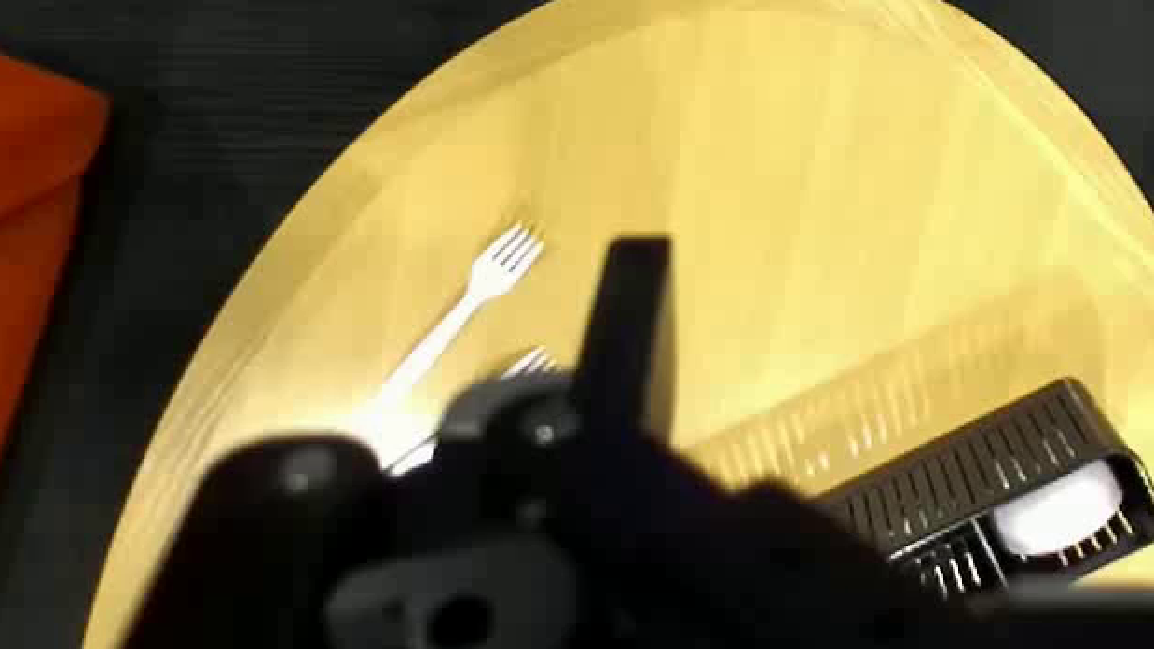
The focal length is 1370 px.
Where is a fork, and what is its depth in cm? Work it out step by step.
Position in the image: (500, 263)
Edges: (379, 388), (533, 233)
Span in the image = sqrt((533 - 379)**2 + (388 - 233)**2) = 218 px
Physical span ~ 13.3 cm
Distance from the camera = focal length * physical span / span in the image = 1370 * 13.3 / 218 = 83.6 cm
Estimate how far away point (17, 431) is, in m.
1.346
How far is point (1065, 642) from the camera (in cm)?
8.7
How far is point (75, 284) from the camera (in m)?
1.326
